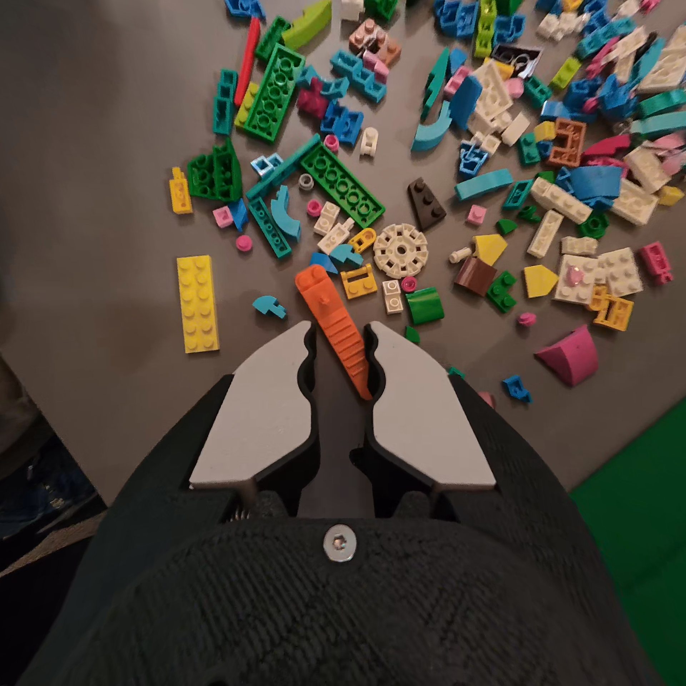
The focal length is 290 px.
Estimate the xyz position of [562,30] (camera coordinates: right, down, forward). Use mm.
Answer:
(118, -168, 154)

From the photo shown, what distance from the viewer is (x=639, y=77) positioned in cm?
14.7

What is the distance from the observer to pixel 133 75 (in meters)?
0.151

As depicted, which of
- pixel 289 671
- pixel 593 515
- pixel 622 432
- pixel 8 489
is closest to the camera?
pixel 289 671

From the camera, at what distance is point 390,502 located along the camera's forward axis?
145 mm

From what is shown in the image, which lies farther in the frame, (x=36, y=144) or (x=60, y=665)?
(x=36, y=144)

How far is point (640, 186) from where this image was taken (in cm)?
15.5

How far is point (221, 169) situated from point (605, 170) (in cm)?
19.6

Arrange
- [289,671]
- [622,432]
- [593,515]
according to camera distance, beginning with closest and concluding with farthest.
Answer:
[289,671] → [593,515] → [622,432]

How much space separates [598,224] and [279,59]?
0.190 metres

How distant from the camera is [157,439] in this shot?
144 millimetres

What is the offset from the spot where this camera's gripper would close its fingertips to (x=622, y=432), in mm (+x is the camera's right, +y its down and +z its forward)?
(147, 55, 7)

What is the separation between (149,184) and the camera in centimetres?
14.9

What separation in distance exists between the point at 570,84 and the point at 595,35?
2.5 centimetres

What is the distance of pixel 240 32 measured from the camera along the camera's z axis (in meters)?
0.154

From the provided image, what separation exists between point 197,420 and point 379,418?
4.9cm

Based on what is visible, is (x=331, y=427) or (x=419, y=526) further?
(x=331, y=427)

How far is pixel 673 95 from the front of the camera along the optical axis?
0.500 ft

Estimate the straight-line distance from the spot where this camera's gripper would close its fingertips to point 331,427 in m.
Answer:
0.052

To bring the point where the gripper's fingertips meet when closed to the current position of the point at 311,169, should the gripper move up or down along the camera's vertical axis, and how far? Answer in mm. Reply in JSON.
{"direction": "up", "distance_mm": 82}

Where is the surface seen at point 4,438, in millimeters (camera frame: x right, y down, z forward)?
(-215, 61, 183)

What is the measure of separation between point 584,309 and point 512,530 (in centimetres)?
14.8

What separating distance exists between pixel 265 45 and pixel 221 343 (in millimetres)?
157

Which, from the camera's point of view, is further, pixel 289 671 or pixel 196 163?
pixel 196 163

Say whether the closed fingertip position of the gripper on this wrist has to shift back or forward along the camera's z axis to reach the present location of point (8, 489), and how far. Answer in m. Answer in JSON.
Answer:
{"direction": "forward", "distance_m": 0.098}

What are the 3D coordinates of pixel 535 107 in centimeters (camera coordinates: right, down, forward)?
(10.5, -12.9, 15.7)

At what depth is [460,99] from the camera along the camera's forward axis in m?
0.146
